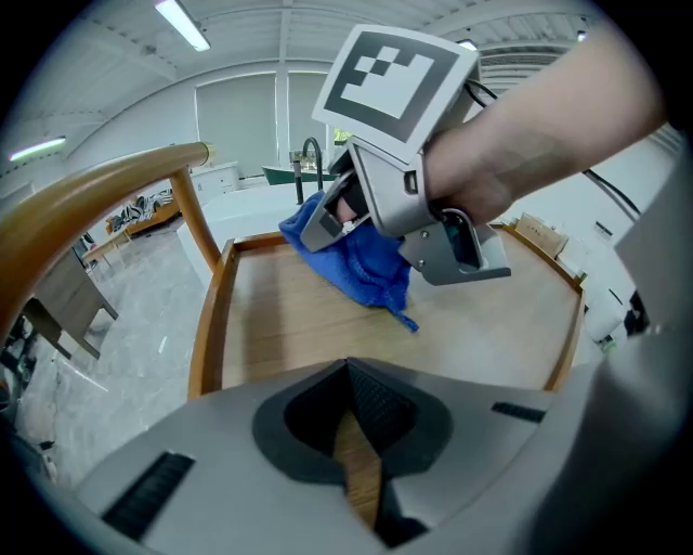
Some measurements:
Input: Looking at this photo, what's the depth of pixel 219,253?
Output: 16.4cm
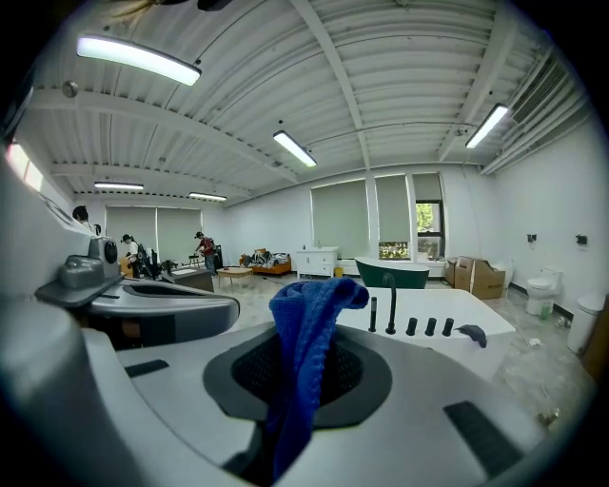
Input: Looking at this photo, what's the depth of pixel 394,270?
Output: 194.9cm
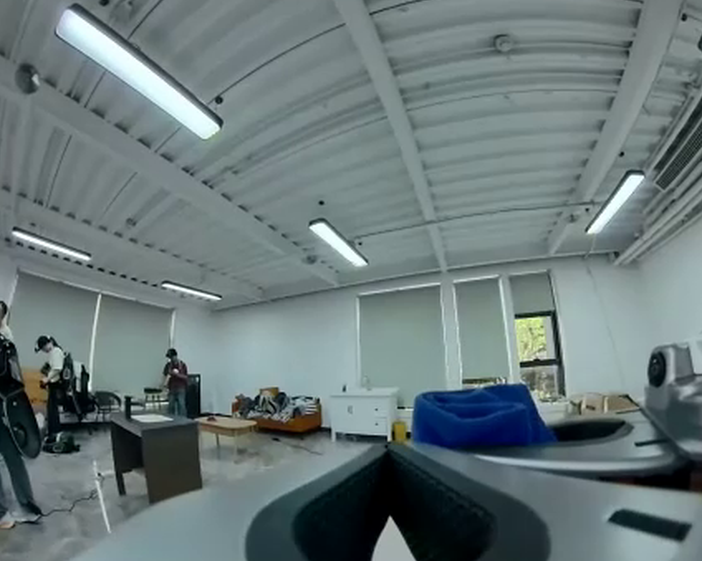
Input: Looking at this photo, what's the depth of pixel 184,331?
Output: 507.1cm
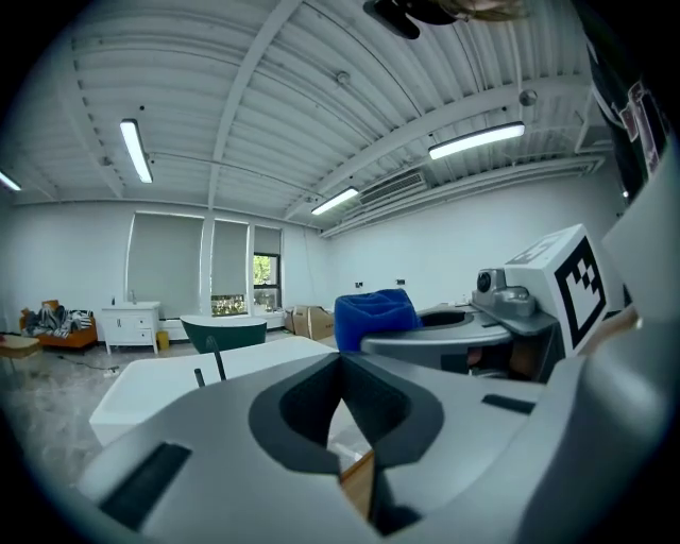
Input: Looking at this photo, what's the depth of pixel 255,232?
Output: 364.3cm
